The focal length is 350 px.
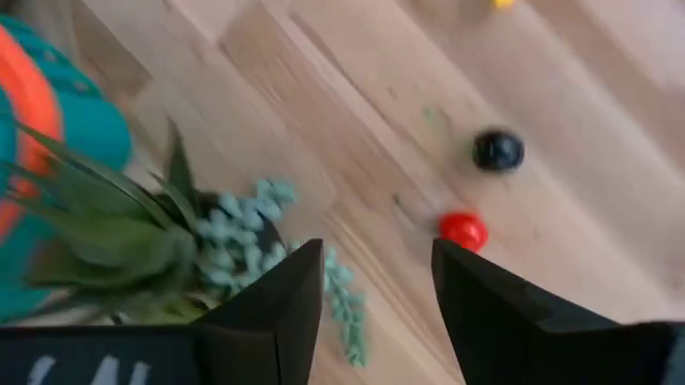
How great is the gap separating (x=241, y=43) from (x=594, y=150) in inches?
7.91

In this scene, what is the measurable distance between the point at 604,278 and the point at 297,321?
0.19 metres

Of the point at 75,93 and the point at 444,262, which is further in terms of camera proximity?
the point at 75,93

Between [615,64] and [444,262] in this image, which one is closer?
[444,262]

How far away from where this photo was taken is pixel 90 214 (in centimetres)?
12.5

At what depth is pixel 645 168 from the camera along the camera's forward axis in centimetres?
17.3

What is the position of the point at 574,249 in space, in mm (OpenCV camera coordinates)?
(123, 31, 188)

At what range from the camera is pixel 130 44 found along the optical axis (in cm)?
21.5

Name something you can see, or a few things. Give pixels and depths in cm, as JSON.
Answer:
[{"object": "dark berry", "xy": [498, 150], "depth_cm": 16.7}, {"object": "red ball", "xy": [461, 229], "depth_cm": 18.4}]

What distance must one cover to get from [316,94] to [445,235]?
0.11m

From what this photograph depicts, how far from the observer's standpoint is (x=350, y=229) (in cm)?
21.2

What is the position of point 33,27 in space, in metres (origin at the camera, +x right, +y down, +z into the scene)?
(-0.205, -0.108, 0.224)

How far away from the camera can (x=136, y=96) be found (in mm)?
222

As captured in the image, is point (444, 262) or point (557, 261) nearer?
point (444, 262)

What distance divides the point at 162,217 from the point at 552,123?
0.19 metres

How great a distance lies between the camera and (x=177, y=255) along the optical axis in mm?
141

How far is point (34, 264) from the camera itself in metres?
0.13

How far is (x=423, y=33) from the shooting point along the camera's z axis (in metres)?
0.18
